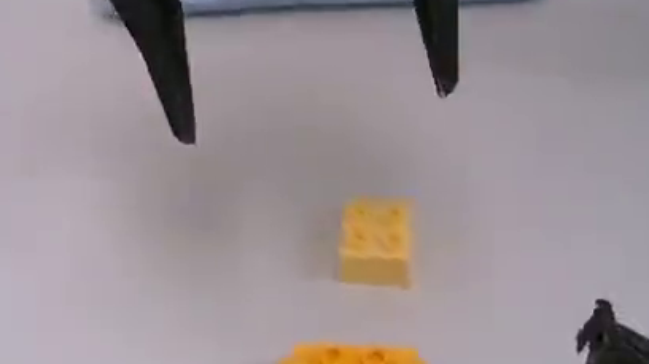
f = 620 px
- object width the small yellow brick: 3.3 centimetres.
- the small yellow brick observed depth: 28.5 centimetres.
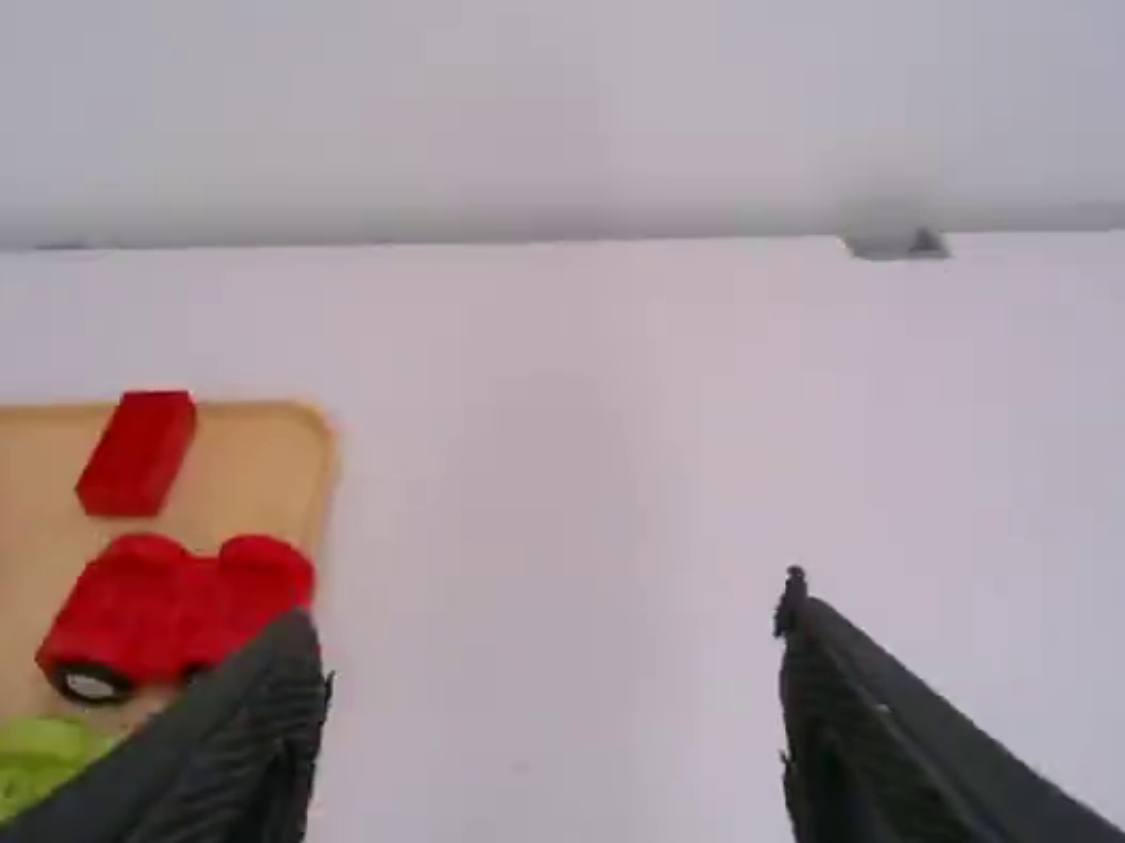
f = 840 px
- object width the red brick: 3.8 centimetres.
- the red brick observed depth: 38.2 centimetres.
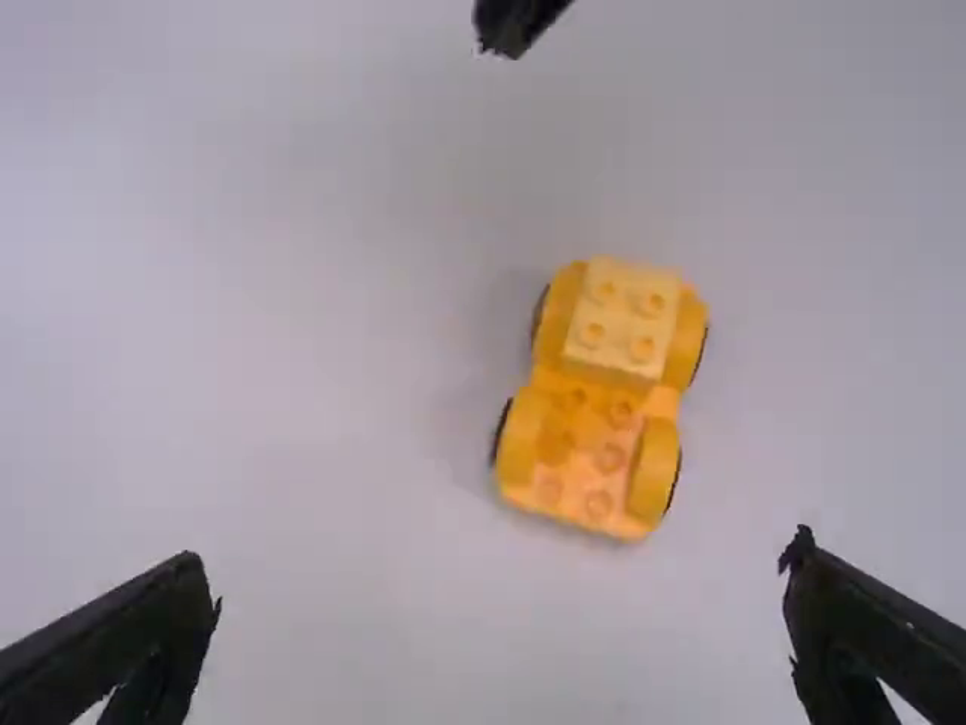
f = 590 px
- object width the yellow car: 5.1 centimetres.
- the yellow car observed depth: 19.6 centimetres.
